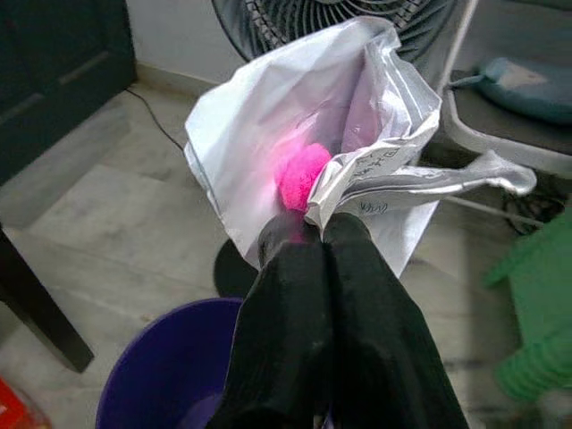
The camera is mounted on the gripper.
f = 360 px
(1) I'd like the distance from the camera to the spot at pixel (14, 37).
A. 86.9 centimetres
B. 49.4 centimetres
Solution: A
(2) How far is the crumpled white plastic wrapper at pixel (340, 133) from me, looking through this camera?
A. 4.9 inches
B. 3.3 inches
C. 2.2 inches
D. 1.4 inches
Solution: A
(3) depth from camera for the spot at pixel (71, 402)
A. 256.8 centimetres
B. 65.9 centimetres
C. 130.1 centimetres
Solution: B
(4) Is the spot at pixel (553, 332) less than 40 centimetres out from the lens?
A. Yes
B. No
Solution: B
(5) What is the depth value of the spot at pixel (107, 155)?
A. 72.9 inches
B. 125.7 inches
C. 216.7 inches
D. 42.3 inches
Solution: D
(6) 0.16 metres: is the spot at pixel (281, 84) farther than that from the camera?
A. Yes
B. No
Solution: B
